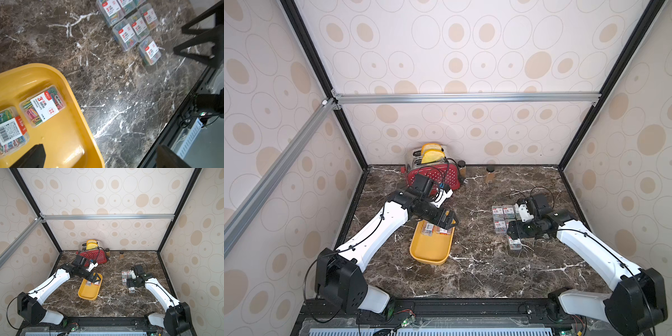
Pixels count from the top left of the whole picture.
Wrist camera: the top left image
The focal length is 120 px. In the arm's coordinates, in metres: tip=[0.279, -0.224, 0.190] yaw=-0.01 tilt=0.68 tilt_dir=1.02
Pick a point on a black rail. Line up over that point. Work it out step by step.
Black rail: at (168, 129)
Spot straight below the gripper: (69, 117)
Offset right in the picture ≈ 0.323 m
Offset up in the picture ≈ -0.062 m
Picture right, in the arm's axes = (cos(yaw), sin(yaw)) = (cos(-0.01), sin(-0.01)) = (1.000, -0.010)
Picture up, in the arm's axes = (-sin(yaw), cos(yaw)) = (0.010, 1.000)
Move = offset right · picture right + offset up · picture up = 0.323 · (1.000, -0.010) + (-0.062) · (0.010, 1.000) = (0.322, -0.065) m
Goal = tip + move = (0.279, -0.224) + (0.322, -0.065) = (0.601, -0.289) m
Length of the move = √(0.322² + (-0.065)²) = 0.328 m
Already lined up (within 0.02 m)? 0.328 ≥ 0.02, so no
